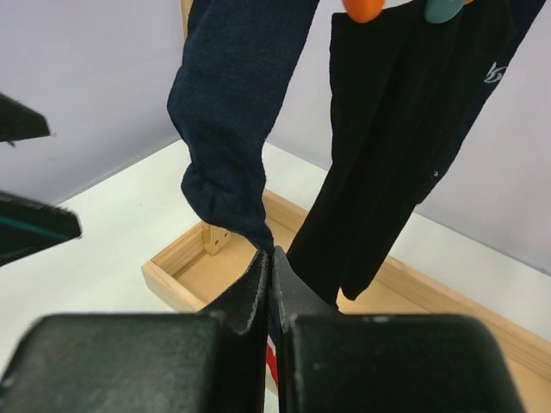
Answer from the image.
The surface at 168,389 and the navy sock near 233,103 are 121 mm apart.
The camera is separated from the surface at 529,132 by 484 mm.
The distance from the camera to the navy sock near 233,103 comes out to 136 mm.
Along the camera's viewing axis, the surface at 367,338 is 32 mm out.
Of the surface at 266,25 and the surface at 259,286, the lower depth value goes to the surface at 259,286.
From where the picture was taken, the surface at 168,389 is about 30 mm away.
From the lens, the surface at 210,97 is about 135 mm away.
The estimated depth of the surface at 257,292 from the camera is 93 mm.
